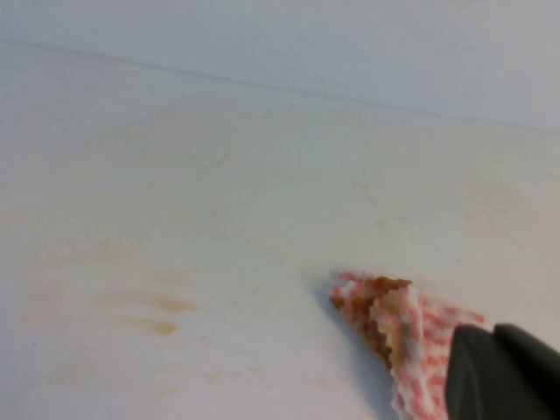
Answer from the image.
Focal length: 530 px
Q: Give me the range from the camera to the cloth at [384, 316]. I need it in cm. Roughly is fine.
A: About 35 centimeters.
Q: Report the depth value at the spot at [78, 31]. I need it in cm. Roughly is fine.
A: About 63 centimeters.
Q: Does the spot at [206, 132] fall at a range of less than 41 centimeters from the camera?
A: No.
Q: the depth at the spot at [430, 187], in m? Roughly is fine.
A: About 0.49 meters.
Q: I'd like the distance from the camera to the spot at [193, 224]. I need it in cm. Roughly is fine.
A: About 47 centimeters.
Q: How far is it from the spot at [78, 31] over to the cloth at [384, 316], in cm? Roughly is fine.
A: About 50 centimeters.
